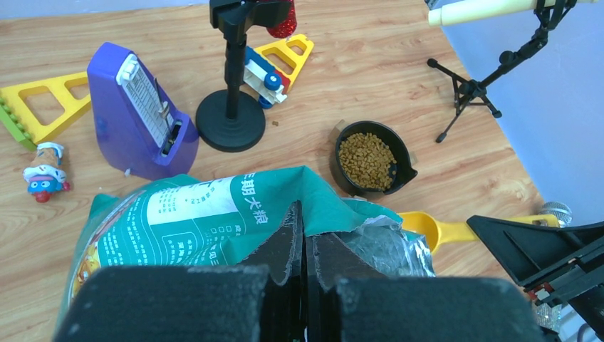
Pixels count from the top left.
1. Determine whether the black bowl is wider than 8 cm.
Yes
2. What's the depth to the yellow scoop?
35.5 cm.
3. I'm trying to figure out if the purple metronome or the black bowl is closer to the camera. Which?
The purple metronome, by the look of it.
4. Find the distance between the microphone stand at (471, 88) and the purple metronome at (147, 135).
Just about 56.3 cm.
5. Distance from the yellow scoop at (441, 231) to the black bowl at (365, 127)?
Around 22.1 cm.
